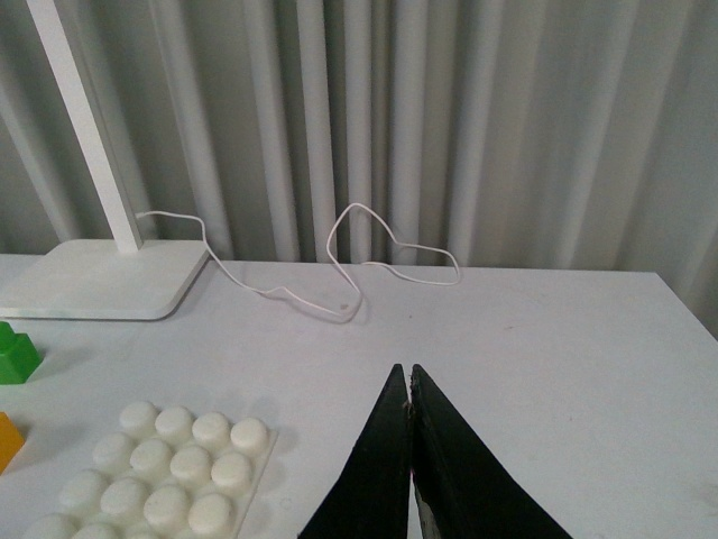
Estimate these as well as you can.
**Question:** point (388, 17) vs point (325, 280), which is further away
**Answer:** point (325, 280)

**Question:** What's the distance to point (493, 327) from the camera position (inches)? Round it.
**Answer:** 19 in

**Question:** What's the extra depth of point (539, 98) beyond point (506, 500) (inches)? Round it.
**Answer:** 18 in

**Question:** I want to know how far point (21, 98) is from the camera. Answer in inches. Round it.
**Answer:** 22 in

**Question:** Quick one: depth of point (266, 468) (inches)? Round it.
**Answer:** 13 in

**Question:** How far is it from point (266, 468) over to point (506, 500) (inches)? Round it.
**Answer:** 12 in

